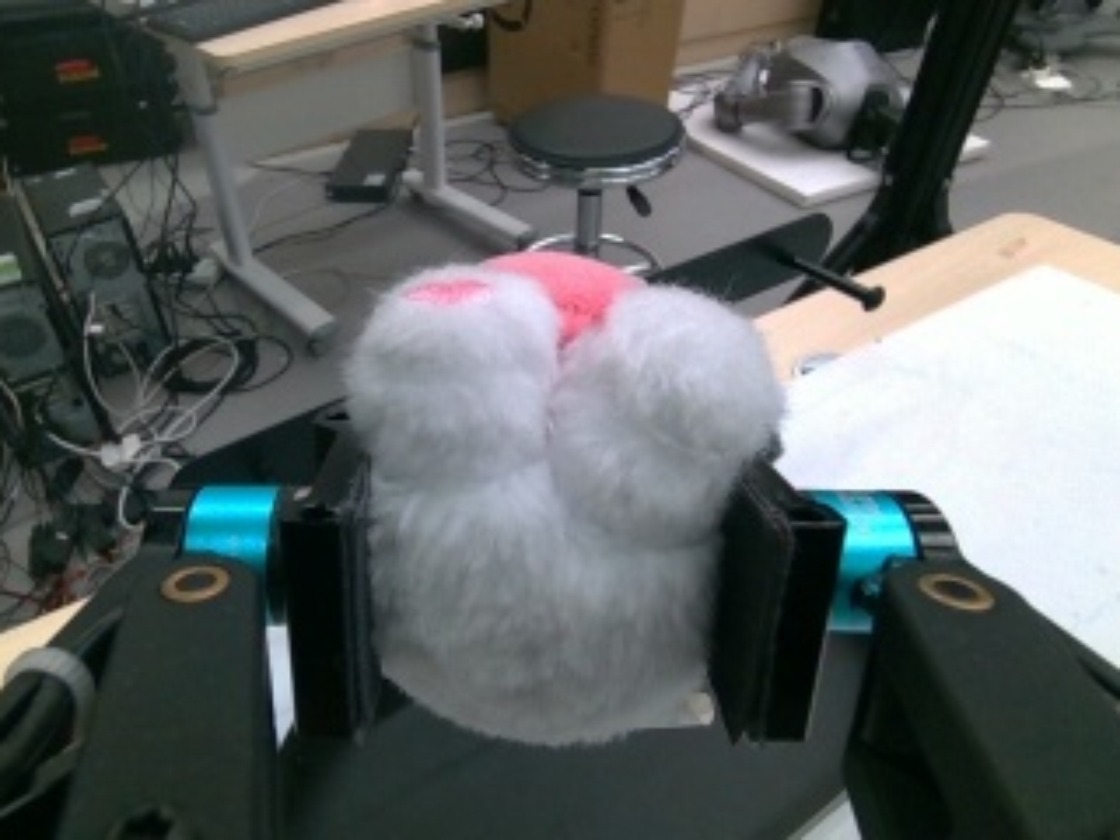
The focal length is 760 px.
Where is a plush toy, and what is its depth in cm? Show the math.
Location: (561, 509)
Endpoints: (369, 498), (729, 498)
Apparent span = 729 - 369 = 360 px
True span ≈ 3.9 cm
Distance = focal length · true span / apparent span = 760 · 3.9 / 360 = 8.2 cm
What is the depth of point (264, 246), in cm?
200.8
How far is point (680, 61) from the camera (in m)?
2.914
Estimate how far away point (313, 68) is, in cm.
172.3
